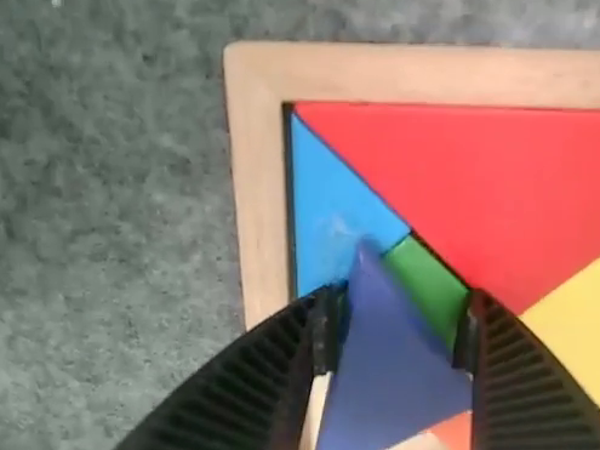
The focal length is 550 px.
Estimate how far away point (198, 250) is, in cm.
13.2
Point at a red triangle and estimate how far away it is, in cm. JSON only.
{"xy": [518, 194], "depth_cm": 11.9}
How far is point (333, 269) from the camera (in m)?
0.127
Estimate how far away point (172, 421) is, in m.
0.085
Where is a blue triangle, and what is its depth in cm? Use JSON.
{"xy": [394, 388], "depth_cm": 12.6}
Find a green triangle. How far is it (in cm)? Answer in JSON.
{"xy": [436, 291], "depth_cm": 12.7}
